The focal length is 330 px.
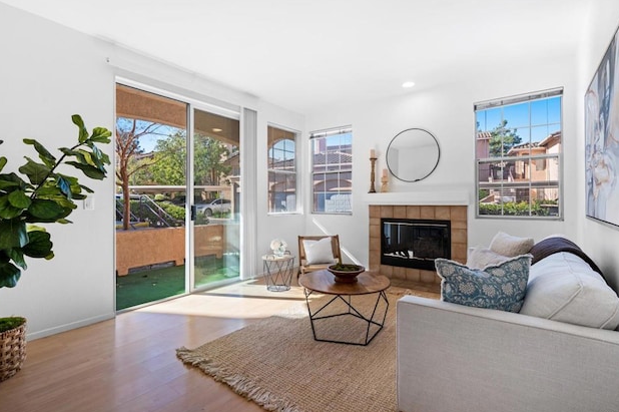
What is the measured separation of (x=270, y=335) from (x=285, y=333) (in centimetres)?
13

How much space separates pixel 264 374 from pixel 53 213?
5.23ft

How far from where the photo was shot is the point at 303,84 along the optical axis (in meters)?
4.30

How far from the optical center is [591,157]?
2.35 metres

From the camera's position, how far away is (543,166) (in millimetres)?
3736

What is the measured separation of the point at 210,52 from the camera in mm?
3353

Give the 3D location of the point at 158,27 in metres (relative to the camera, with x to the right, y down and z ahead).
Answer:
(-1.32, -1.57, 2.87)

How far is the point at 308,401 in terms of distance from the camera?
1.82 meters

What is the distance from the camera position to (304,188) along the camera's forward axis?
5.66 m

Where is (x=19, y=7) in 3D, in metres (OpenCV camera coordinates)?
(-2.28, -1.56, 2.57)

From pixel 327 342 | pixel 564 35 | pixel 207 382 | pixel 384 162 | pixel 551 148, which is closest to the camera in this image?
pixel 207 382

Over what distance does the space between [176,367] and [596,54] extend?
364 centimetres

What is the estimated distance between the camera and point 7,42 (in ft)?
8.35

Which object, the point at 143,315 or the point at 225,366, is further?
the point at 143,315

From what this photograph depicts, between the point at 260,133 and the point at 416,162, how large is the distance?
2.31 m

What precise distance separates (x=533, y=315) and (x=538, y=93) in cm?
340

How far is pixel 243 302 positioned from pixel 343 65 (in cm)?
290

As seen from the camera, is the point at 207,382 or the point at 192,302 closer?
the point at 207,382

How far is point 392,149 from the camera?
4.76m

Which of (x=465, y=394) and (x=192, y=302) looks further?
(x=192, y=302)

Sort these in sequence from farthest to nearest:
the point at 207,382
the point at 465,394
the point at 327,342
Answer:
1. the point at 327,342
2. the point at 207,382
3. the point at 465,394

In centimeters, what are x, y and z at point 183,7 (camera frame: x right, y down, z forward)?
(-100, -157, 258)

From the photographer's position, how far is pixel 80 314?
2.96m
